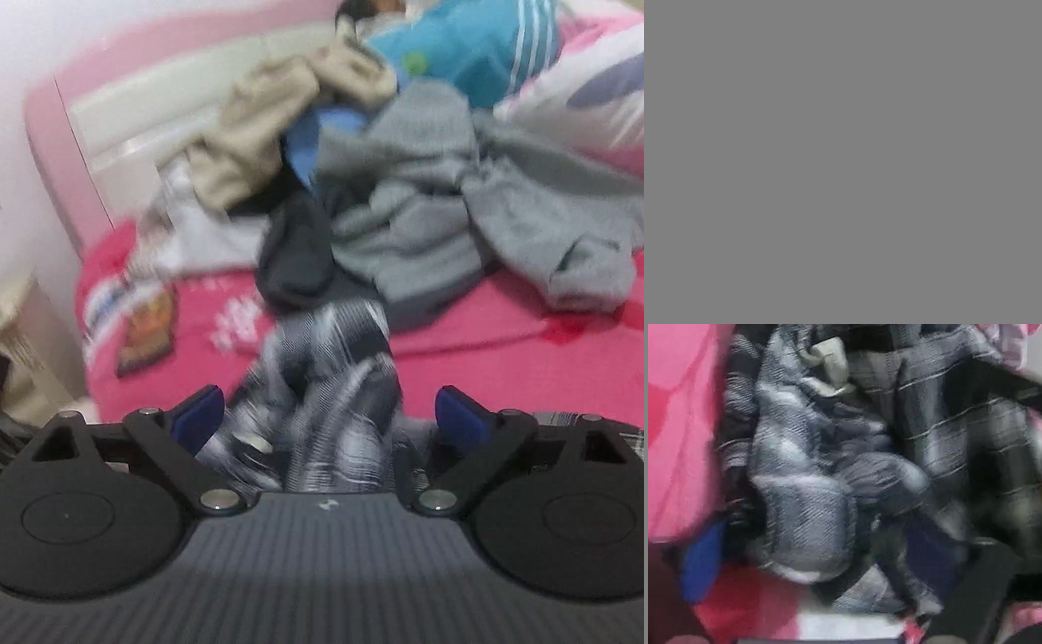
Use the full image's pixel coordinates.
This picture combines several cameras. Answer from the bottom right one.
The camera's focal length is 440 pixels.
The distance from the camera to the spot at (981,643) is 67 millimeters.
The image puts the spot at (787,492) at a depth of 141 millimeters.
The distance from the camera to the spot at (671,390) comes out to 166 millimeters.
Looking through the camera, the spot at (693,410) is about 173 millimeters away.
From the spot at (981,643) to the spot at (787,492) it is 88 millimeters.
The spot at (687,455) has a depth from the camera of 163 millimeters.
